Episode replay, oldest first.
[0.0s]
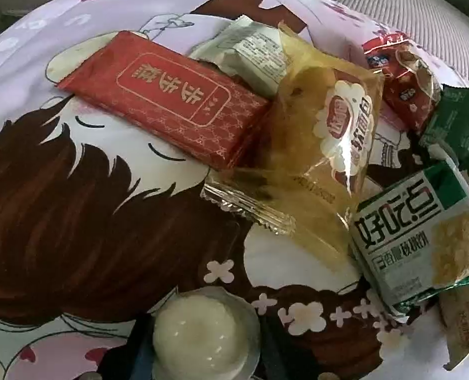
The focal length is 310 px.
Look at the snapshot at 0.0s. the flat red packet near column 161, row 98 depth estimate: 6in.
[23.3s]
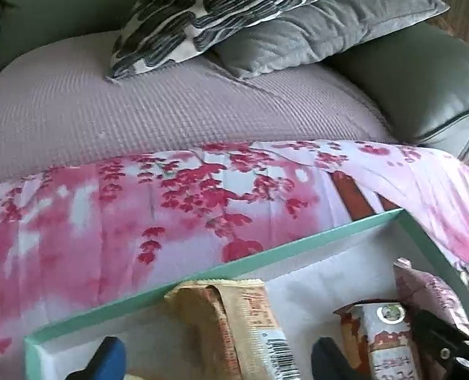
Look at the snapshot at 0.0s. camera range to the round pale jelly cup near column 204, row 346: 4in.
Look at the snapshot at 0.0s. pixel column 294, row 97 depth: 5in.
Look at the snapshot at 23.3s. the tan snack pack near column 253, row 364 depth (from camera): 5in.
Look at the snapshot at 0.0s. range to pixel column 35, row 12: 8in.
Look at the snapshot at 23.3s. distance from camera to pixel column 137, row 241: 8in.
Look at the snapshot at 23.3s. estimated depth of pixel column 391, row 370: 5in.
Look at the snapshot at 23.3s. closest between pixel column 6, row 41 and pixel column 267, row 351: Pixel column 267, row 351.
